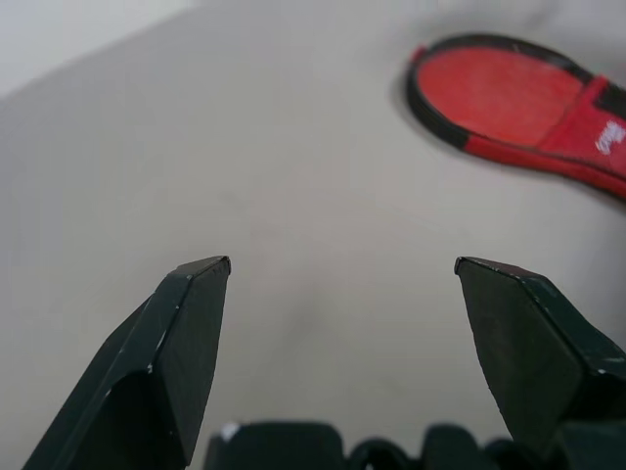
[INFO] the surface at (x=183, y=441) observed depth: 0.066 meters
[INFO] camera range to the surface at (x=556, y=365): 0.064 meters
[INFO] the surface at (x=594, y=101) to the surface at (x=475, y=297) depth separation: 0.235 meters
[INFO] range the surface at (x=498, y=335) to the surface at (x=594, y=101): 0.349 meters
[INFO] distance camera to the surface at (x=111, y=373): 0.058 meters
